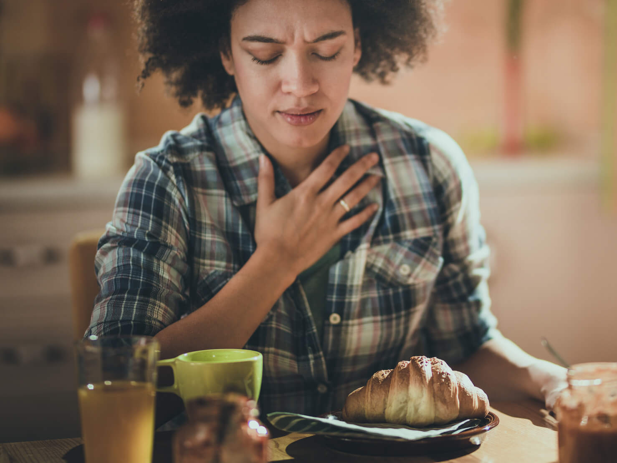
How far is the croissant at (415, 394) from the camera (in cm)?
204.7
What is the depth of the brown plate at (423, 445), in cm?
199.8
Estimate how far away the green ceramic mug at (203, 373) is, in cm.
198.1
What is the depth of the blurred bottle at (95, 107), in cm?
388.7
